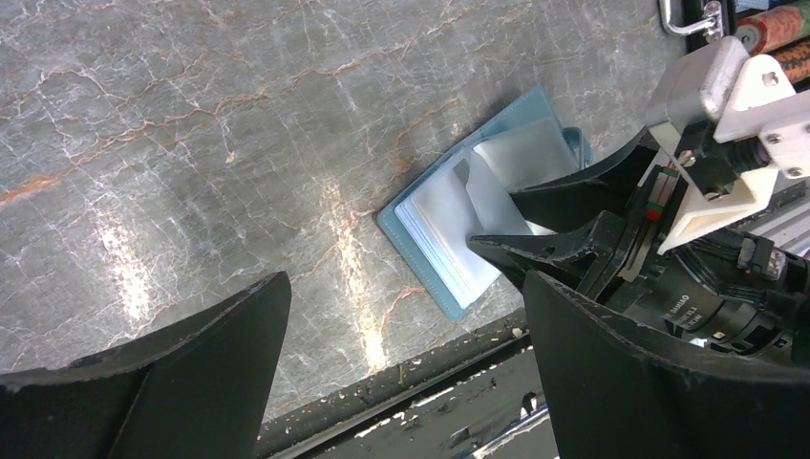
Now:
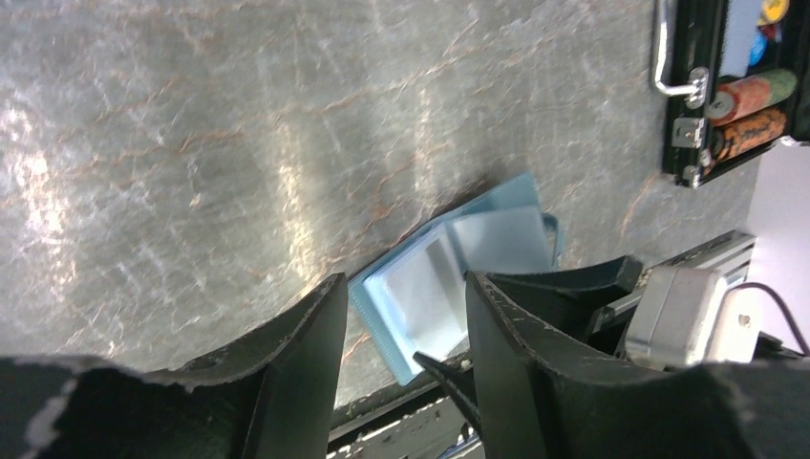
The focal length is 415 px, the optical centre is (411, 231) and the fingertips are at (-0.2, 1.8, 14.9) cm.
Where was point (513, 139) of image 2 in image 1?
[524, 91]
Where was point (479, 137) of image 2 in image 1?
[489, 90]
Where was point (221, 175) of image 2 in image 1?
[250, 134]
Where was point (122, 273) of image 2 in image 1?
[173, 226]
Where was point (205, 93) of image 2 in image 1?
[231, 62]
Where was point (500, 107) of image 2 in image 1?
[505, 61]
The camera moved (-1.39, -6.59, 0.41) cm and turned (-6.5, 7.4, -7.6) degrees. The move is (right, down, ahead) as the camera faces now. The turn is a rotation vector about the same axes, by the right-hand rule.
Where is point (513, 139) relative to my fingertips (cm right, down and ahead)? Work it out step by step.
In image 1: (524, 91)
Lens distortion: small
Corrected for the turn = (524, 91) rotated by (6.5, -7.4, 7.6) degrees = (492, 55)
Shift in y = 55 − 139 = -84 px
Pixels from centre = 55 − 231 = -176 px
Depth = (focal length × move down − pixels from centre × move ahead) ÷ shift = (415 × (-6.59) − (-176) × 0.41) ÷ (-84) = (-2734.85 − (-72.16)) ÷ (-84) = -2662.69 ÷ (-84) = 31.7 cm
Right of the camera = (x − centre x) × depth ÷ focal length = (513 − 411) × 31.7 ÷ 415 = 7.8 cm
Down from the camera = (y − centre y) × depth ÷ focal length = (139 − 231) × 31.7 ÷ 415 = -7.0 cm
From the fingertips = (right, down, depth) − fingertips = (7.8, -7.0, 31.7) − (-0.2, 1.8, 14.9) = (8.0, -8.8, 16.8) cm
Would closing now pinch that exact spot? no
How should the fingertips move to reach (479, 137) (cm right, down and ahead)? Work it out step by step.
In image 1: (489, 90)
Lens distortion: small
Corrected for the turn = (489, 90) rotated by (6.5, -7.4, 7.6) degrees = (458, 47)
Shift in y = 47 − 137 = -90 px
Pixels from centre = 47 − 231 = -184 px
Depth = (focal length × move down − pixels from centre × move ahead) ÷ shift = (415 × (-6.59) − (-184) × 0.41) ÷ (-90) = (-2734.85 − (-75.44)) ÷ (-90) = -2659.41 ÷ (-90) = 29.5 cm
Right of the camera = (x − centre x) × depth ÷ focal length = (479 − 411) × 29.5 ÷ 415 = 4.8 cm
Down from the camera = (y − centre y) × depth ÷ focal length = (137 − 231) × 29.5 ÷ 415 = -6.7 cm
From the fingertips = (right, down, depth) − fingertips = (4.8, -6.7, 29.5) − (-0.2, 1.8, 14.9) = (5.0, -8.5, 14.6) cm
Would closing now pinch that exact spot? no
